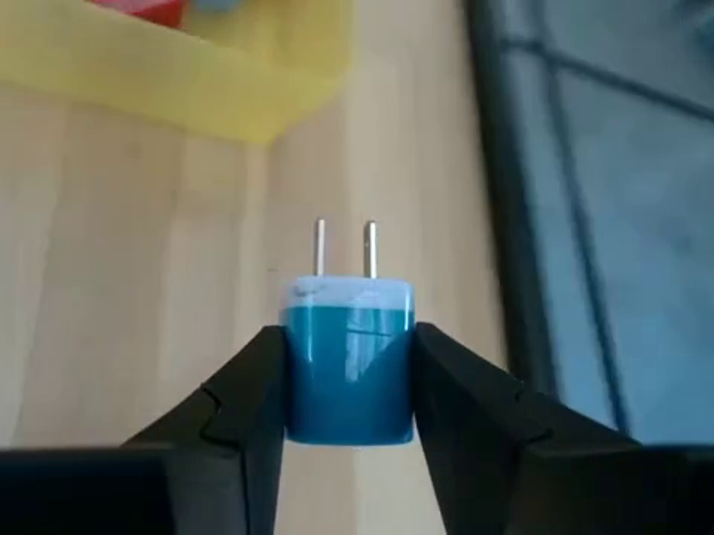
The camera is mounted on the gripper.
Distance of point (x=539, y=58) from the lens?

1.884 m.

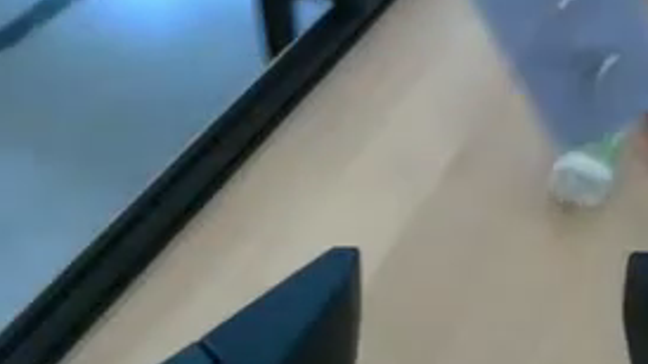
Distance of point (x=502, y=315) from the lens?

0.357 m.

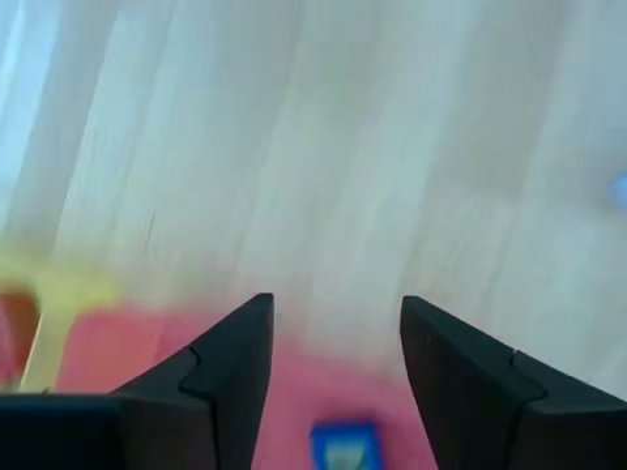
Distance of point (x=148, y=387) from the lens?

0.060 m.

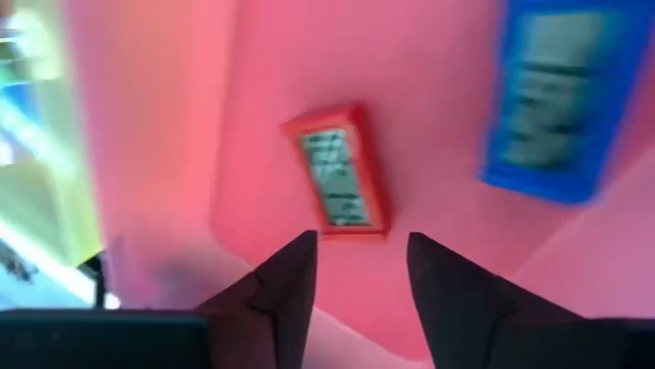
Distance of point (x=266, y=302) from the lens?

0.061 m.

